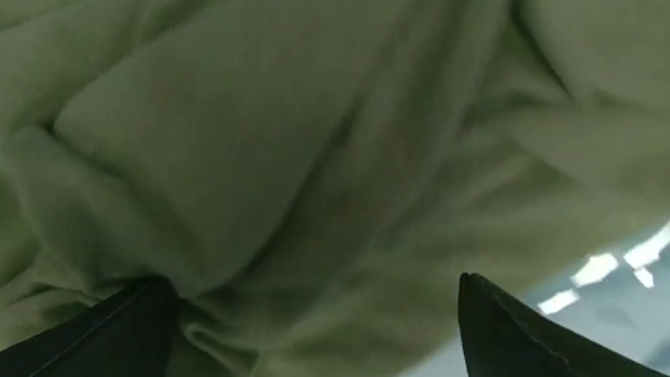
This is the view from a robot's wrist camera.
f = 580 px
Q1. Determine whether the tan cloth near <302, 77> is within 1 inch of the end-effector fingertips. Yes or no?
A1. no

